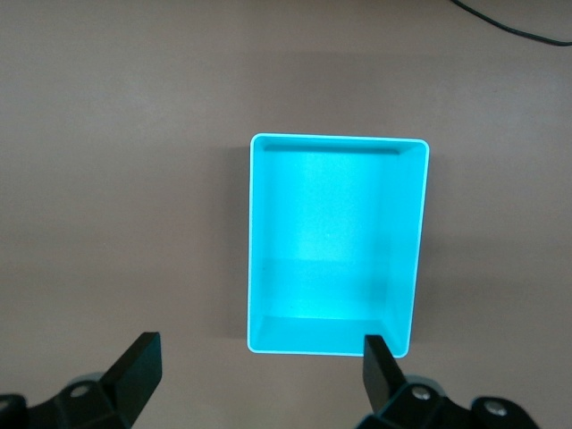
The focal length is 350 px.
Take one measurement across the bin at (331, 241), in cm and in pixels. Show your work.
Physical size ~ 23.9 cm
Edge pixels: (248, 242), (420, 248)
Apparent size = sqrt((420 - 248)**2 + (248 - 242)**2) = 172 px
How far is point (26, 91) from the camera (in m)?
0.549
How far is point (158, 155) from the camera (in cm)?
56.2
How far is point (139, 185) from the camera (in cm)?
57.1
